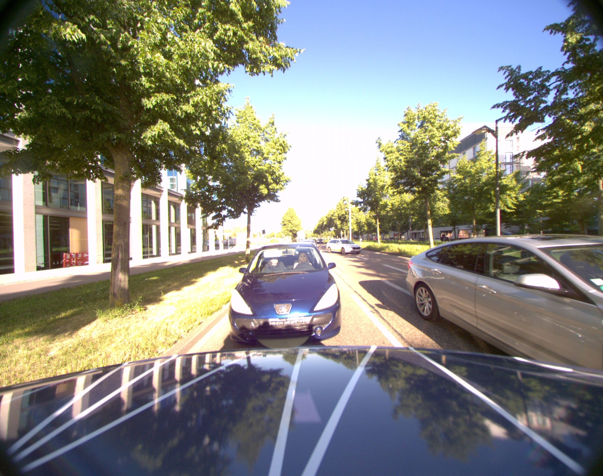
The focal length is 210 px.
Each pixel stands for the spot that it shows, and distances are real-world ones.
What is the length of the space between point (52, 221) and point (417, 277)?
21214 millimetres

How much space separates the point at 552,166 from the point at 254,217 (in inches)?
548

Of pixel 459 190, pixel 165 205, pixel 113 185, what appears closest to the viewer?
pixel 113 185

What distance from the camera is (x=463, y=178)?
79.4 feet

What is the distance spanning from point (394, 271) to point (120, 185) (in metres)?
10.2

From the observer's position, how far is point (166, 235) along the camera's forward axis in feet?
73.1

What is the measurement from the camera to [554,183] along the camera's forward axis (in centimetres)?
1582

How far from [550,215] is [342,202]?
2856 centimetres

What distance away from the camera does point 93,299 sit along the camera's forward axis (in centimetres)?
631

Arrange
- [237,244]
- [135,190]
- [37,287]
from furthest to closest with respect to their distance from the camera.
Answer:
[237,244] → [135,190] → [37,287]

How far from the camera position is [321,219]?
73.7 meters

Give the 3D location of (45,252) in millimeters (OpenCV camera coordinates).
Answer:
(-17962, 867, 14803)

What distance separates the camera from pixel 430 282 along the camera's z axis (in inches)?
139

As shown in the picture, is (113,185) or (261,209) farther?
(261,209)

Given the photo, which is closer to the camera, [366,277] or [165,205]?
[366,277]

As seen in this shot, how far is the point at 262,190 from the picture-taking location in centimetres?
1293

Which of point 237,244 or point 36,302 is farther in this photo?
point 237,244

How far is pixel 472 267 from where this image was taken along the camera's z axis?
290cm

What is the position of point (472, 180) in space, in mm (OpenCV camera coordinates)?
(18520, -6519, 23052)

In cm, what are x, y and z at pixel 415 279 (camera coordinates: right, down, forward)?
(217, 76, 407)

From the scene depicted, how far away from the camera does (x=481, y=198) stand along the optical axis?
907 inches

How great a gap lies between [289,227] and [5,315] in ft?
133

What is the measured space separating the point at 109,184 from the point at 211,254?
74.5 feet
